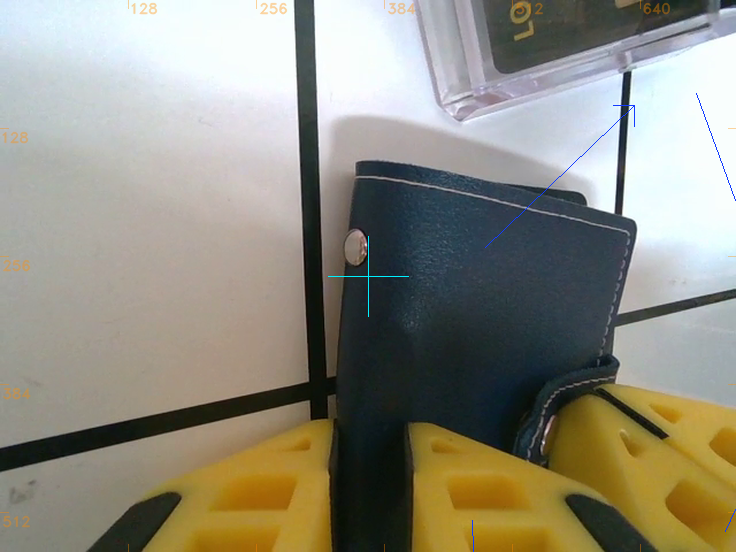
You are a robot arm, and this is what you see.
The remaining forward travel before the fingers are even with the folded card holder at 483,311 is 8 millimeters.
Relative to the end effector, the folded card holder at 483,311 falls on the right.
